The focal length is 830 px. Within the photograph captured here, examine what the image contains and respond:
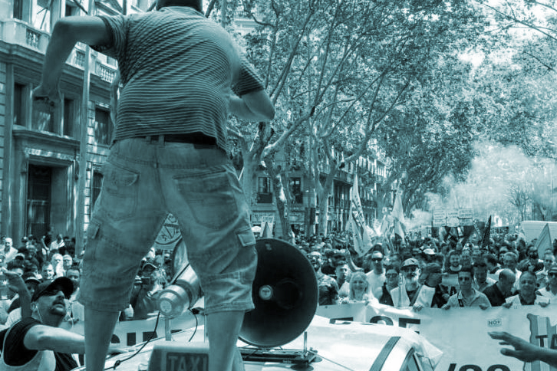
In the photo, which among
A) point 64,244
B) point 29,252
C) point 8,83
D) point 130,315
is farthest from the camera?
point 8,83

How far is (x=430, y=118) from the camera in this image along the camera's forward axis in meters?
39.4

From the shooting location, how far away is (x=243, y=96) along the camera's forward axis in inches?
131

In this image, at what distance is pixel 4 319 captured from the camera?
7957mm

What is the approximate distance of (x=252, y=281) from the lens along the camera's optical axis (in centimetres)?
288

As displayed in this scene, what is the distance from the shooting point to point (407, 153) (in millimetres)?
45223

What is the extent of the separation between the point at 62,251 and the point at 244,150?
6546 millimetres

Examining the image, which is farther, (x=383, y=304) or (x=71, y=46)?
(x=383, y=304)

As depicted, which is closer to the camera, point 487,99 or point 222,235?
point 222,235

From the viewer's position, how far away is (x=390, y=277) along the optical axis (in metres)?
10.6

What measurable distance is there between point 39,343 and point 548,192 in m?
77.8

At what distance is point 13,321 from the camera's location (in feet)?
24.1

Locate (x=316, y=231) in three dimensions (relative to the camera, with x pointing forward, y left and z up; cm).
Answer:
(3605, -166, -199)

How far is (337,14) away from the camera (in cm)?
2122

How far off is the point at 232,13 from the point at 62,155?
10554mm

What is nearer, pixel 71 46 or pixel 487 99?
pixel 71 46

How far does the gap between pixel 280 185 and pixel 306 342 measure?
94.0ft

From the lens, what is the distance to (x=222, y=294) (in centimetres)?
278

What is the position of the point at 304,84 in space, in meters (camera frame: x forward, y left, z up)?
(30.87, -0.96, 3.75)

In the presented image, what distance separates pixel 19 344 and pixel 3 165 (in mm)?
22759

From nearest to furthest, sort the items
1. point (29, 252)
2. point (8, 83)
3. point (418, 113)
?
point (29, 252) → point (8, 83) → point (418, 113)

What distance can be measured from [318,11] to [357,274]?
39.4ft

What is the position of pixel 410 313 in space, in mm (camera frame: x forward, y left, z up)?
(8237, -1317, -1278)
